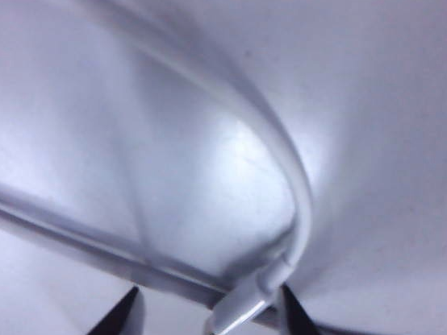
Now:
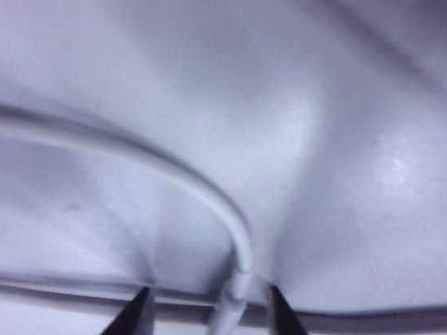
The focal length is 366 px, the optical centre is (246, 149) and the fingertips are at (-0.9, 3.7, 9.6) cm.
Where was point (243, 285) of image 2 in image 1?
[281, 277]
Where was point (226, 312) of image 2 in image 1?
[254, 299]
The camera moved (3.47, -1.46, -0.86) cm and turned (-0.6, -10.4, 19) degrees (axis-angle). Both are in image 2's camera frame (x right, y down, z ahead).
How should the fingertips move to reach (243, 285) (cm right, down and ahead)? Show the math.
In image 1: (281, 277)
Lens distortion: small
Corrected for the turn = (281, 277) rotated by (0.6, 10.4, -19) degrees = (390, 248)
Shift in x = 390 − 243 = 147 px
Pixels from centre = 390 − 246 = 144 px
Depth = (focal length × move right − pixels from centre × move ahead) ÷ shift = (366 × 3.47 − 144 × (-0.86)) ÷ 147 = (1270.02 − (-123.84)) ÷ 147 = 1393.86 ÷ 147 = 9.5 cm
Right of the camera = (x − centre x) × depth ÷ focal length = (243 − 246) × 9.5 ÷ 366 = -0.1 cm
Down from the camera = (y − centre y) × depth ÷ focal length = (285 − 149) × 9.5 ÷ 366 = 3.5 cm
From the fingertips = (right, down, depth) − fingertips = (-0.1, 3.5, 9.5) − (-0.9, 3.7, 9.6) = (0.8, -0.2, -0.1) cm
Between the fingers? yes
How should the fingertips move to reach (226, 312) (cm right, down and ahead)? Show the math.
In image 1: (254, 299)
Lens distortion: small
Corrected for the turn = (254, 299) rotated by (0.6, 10.4, -19) degrees = (370, 277)
Shift in x = 370 − 226 = 144 px
Pixels from centre = 370 − 246 = 124 px
Depth = (focal length × move right − pixels from centre × move ahead) ÷ shift = (366 × 3.47 − 124 × (-0.86)) ÷ 144 = (1270.02 − (-106.64)) ÷ 144 = 1376.66 ÷ 144 = 9.6 cm
Right of the camera = (x − centre x) × depth ÷ focal length = (226 − 246) × 9.6 ÷ 366 = -0.5 cm
Down from the camera = (y − centre y) × depth ÷ focal length = (312 − 149) × 9.6 ÷ 366 = 4.3 cm
From the fingertips = (right, down, depth) − fingertips = (-0.5, 4.3, 9.6) − (-0.9, 3.7, 9.6) = (0.4, 0.6, 0.0) cm
Between the fingers? yes
